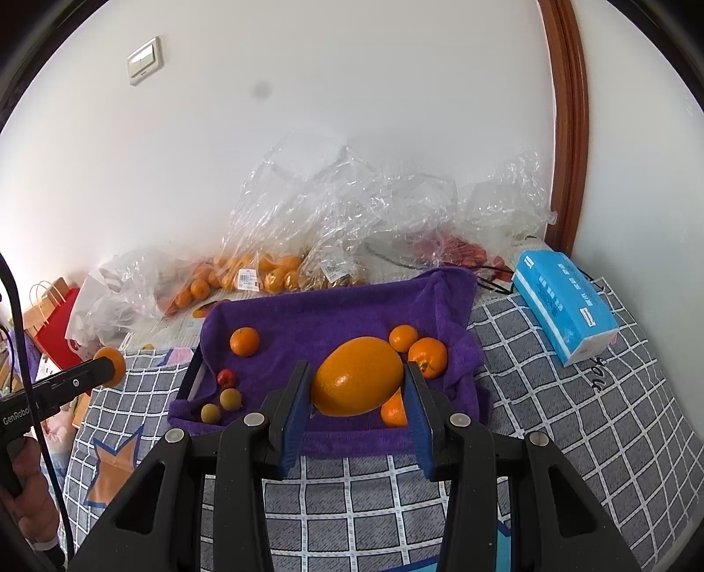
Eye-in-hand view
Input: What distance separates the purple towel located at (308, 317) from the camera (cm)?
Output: 37.7 cm
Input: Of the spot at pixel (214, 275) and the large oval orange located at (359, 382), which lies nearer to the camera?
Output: the large oval orange located at (359, 382)
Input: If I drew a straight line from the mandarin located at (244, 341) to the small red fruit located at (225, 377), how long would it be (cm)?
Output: 5.4 cm
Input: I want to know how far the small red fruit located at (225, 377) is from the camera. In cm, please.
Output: 29.4 cm
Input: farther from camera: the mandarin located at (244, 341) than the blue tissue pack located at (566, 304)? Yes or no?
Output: yes
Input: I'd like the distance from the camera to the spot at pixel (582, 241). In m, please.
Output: 0.421 m
